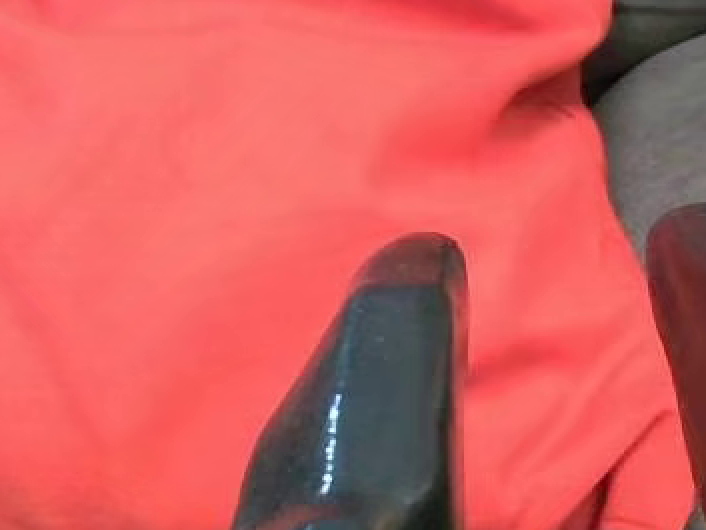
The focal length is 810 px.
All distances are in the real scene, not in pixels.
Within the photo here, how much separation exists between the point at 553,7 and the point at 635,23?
0.12 metres

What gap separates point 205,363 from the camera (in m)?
0.24

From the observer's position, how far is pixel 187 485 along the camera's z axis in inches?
9.20

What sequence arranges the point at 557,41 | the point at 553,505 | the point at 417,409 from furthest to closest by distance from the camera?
the point at 557,41
the point at 553,505
the point at 417,409

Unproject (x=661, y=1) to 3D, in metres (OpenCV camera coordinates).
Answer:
(0.173, -0.150, 0.441)

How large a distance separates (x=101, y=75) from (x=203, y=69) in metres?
0.04

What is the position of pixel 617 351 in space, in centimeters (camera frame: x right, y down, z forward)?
(8.3, 2.7, 24.3)

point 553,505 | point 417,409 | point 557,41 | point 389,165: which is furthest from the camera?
point 557,41

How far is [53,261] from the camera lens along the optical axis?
0.27 m

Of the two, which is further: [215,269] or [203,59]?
[203,59]

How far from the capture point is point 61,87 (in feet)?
1.05

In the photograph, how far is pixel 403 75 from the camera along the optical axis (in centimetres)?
31.3

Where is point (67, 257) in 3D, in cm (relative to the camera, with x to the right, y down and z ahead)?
(-8.8, -0.2, 26.5)

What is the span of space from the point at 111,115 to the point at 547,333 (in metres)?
0.17

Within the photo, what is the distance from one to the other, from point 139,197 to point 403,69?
4.47 inches

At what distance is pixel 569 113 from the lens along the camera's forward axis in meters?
0.32

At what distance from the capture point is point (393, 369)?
0.211 ft

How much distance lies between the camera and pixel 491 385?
0.23 metres

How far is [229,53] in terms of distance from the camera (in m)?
0.32

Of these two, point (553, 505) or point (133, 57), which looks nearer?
point (553, 505)

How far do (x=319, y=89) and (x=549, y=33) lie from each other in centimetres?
12.2

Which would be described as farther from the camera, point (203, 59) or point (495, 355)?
point (203, 59)

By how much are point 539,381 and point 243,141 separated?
0.13 metres
